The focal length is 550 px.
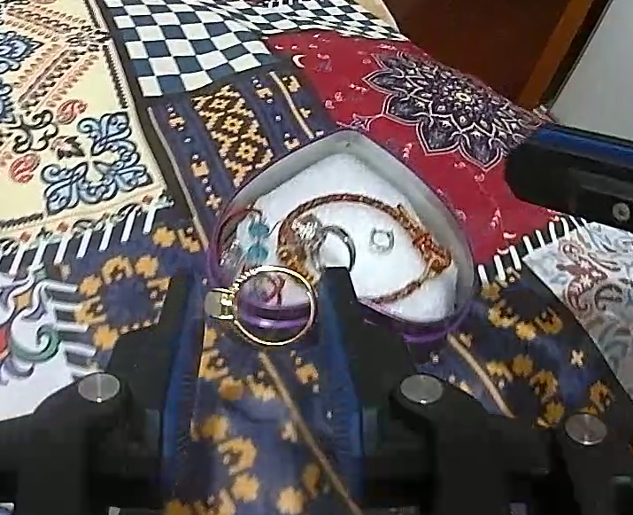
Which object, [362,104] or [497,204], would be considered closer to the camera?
[497,204]

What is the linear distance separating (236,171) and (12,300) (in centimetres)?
11.7

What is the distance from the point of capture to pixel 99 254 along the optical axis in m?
0.214

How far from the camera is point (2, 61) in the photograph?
0.243 metres

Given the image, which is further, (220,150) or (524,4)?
(524,4)

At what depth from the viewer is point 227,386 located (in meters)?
0.193

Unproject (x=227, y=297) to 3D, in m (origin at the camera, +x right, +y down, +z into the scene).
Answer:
(-0.032, 0.015, 0.195)

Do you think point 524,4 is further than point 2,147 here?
Yes

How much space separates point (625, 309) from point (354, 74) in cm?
20.0

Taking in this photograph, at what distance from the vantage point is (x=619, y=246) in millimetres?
261

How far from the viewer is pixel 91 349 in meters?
0.188

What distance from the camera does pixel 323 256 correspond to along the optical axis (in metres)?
0.213

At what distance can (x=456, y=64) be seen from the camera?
151.8cm

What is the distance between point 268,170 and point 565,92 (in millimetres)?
1198

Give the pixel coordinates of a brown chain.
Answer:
(355, 209)

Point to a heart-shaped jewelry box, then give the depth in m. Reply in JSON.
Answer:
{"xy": [403, 188], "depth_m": 0.231}

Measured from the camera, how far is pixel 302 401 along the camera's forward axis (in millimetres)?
196

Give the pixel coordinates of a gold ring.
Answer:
[271, 303]

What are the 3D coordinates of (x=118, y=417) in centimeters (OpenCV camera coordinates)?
(-3.0, 2.6, 7.8)

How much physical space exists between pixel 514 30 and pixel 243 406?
1.911m
